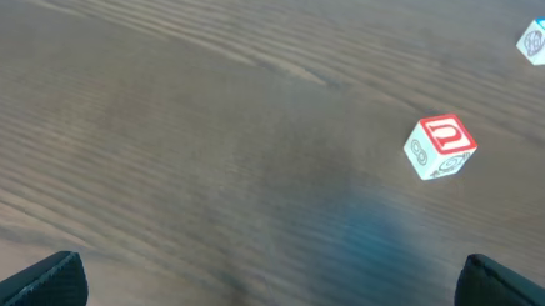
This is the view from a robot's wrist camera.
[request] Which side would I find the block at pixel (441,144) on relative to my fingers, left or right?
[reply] right
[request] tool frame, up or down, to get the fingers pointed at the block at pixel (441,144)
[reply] down
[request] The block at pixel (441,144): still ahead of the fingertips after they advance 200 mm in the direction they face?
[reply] no
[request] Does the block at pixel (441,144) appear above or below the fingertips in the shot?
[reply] above
